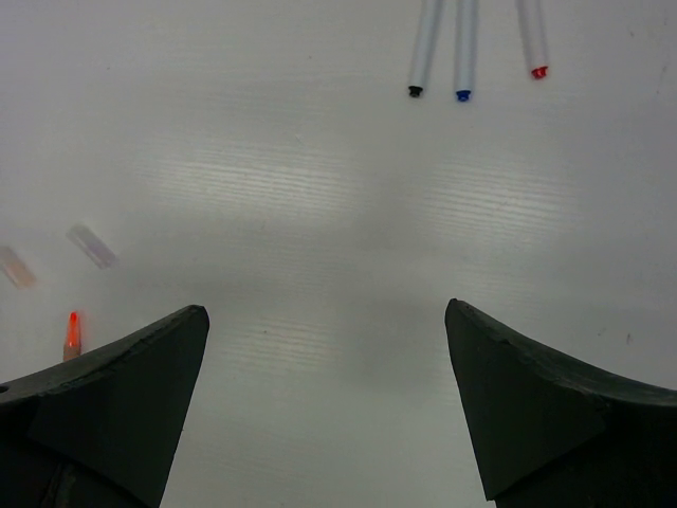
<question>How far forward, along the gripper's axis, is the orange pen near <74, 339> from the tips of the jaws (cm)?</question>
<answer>Approximately 8.4cm.</answer>
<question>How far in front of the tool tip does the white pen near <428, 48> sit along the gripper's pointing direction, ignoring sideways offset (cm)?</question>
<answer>Approximately 19.7cm.</answer>
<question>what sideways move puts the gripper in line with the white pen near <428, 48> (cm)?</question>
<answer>Right 6.4cm.</answer>
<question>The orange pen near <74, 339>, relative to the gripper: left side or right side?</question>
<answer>Left.</answer>
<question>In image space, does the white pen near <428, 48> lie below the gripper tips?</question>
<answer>No.</answer>
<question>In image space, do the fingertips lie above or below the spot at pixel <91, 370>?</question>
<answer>Above.</answer>
